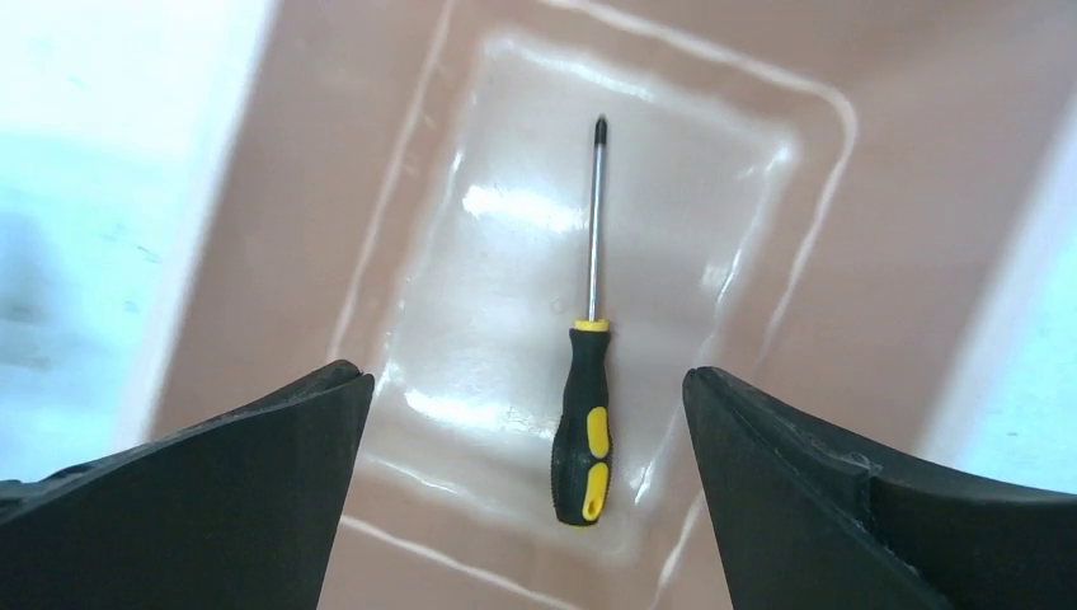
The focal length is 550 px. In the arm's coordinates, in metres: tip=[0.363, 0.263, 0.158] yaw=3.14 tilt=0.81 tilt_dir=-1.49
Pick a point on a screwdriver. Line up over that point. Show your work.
Screwdriver: pixel (581, 439)
Where the gripper would land: (548, 323)
Error right in the image ~ 0.017 m
Error up in the image ~ -0.053 m
Image right, in the arm's axes = (cos(yaw), sin(yaw)) = (cos(3.14), sin(3.14)) = (-1.000, 0.002)
Image up, in the arm's axes = (-sin(yaw), cos(yaw)) = (-0.002, -1.000)
Move = error right * image right + error up * image up = 0.017 * (-1.000, 0.002) + (-0.053) * (-0.002, -1.000) = (-0.017, 0.053) m
New position = tip + move = (0.363, 0.263) + (-0.017, 0.053) = (0.346, 0.316) m
Length of the move = sqrt((-0.017)**2 + 0.053**2) = 0.056 m
Lined up before moving (within 0.02 m)? 0.056 >= 0.02, so no
